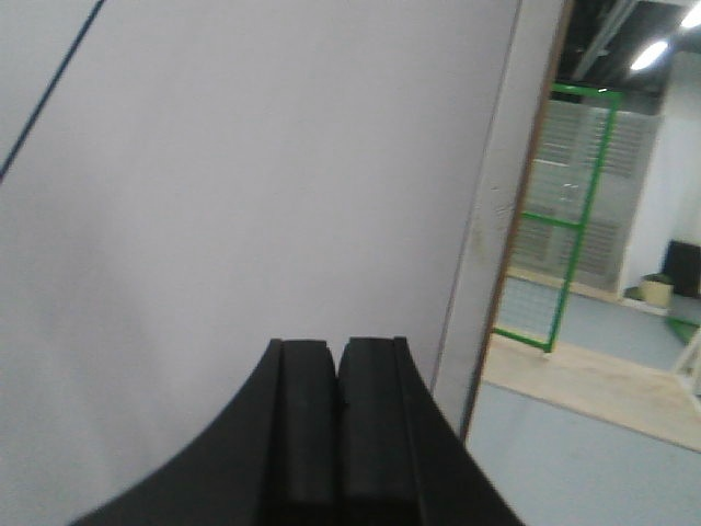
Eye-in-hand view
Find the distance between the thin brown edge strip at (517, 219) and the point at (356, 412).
About 44.5 cm.
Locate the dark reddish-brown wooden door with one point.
This image doesn't seem to have a dark reddish-brown wooden door in it.
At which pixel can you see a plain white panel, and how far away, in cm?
(241, 175), 57.4 cm
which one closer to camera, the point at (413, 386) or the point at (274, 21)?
The point at (413, 386).
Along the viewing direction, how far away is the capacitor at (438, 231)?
I don't see any capacitor in this image.
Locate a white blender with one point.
No white blender in view, so I can't say.
